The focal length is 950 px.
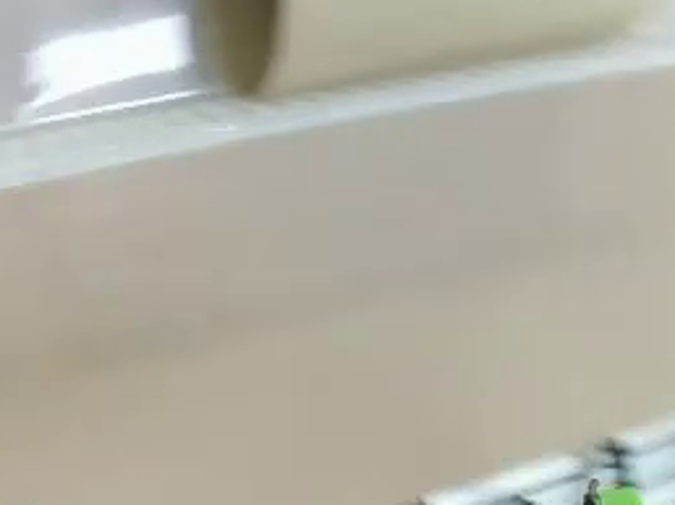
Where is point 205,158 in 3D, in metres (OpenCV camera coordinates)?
(-0.055, -0.039, 0.391)

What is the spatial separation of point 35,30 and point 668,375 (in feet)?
1.296

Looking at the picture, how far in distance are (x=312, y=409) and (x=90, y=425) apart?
0.337 ft

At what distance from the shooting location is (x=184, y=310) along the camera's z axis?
0.395 m

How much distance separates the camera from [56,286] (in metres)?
0.370

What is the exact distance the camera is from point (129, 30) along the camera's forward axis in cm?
36.9

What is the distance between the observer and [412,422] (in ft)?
1.492

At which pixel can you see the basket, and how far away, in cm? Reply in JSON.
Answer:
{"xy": [17, 100], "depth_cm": 35.3}

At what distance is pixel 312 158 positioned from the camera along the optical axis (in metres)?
0.412

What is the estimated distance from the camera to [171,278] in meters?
0.391

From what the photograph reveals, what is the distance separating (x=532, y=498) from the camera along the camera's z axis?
67.9 centimetres

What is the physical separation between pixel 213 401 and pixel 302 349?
1.84 inches

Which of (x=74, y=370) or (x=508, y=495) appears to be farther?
(x=508, y=495)

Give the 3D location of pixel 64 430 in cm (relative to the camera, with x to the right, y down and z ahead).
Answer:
(-11.3, 7.4, 37.8)

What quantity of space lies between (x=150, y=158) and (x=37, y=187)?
0.048m

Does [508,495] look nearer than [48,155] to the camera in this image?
No

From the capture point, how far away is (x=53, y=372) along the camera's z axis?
373 millimetres
